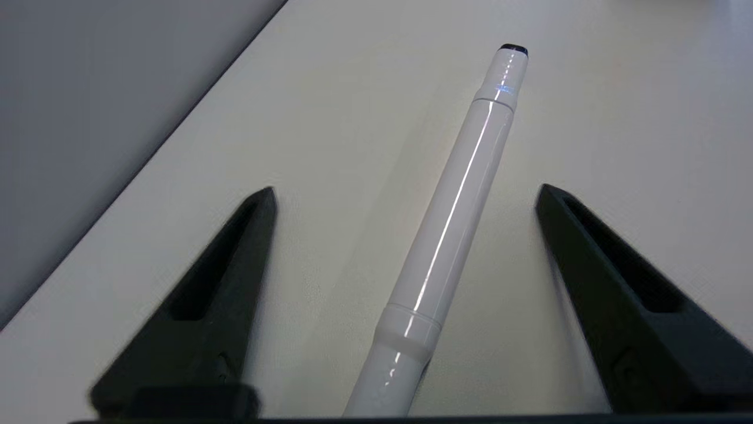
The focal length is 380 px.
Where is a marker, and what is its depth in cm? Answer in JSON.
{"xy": [412, 320], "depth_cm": 11.3}
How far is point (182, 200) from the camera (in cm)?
14.2
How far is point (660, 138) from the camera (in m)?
0.148
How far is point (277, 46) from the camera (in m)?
0.185
